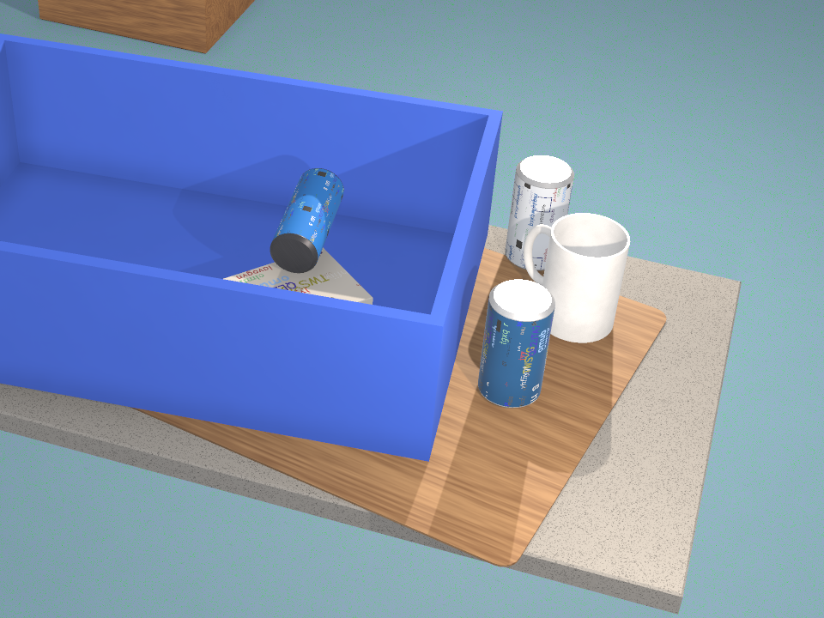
**Question:** Where along the depth axis is the mug located at (x=580, y=275), counting from the camera?
**Answer:** 1.46 metres

**Question:** Range to the can located at (x=516, y=342)?
**Answer:** 1.36 metres

**Question:** what is the distance from camera to the spot at (x=101, y=465) minus the distance to the spot at (x=649, y=487)
**Answer:** 0.85 metres

**Question:** Report the depth value at the spot at (x=202, y=303).
**Answer:** 1.28 metres

**Question:** Guess how far the spot at (x=414, y=376) is from the lens.
**Answer:** 1.29 metres

